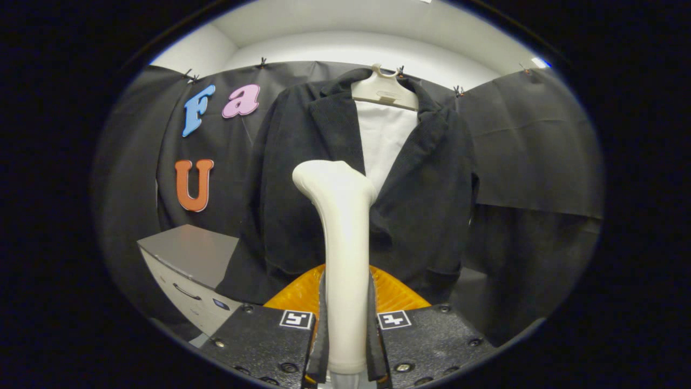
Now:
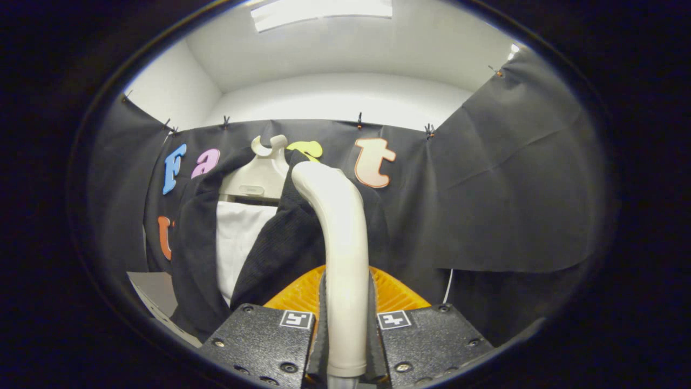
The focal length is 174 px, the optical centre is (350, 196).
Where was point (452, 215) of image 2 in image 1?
[478, 158]
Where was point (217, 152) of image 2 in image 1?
[256, 87]
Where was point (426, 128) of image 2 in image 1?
[455, 88]
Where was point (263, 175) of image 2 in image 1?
[394, 92]
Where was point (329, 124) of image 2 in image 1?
hidden
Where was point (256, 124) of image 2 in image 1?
[300, 64]
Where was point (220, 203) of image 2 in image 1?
[358, 102]
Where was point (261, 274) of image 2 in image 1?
[425, 156]
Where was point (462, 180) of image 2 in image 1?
[488, 132]
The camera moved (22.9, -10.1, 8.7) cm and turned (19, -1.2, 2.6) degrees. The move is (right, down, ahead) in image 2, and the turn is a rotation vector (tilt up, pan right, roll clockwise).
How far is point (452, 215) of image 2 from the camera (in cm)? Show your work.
Same point in image 1: (478, 158)
Lens distortion: too large to triangulate
Depth by eye ≈ 57.6 cm
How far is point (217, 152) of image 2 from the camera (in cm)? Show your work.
Same point in image 1: (256, 87)
Lens distortion: too large to triangulate
Depth by eye ≈ 69.3 cm
